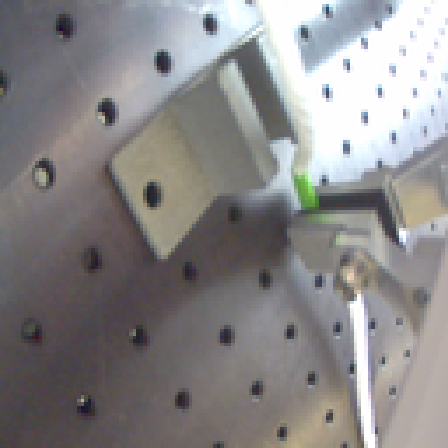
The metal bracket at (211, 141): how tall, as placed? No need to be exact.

1 inch

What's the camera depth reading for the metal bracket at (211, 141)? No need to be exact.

5 inches

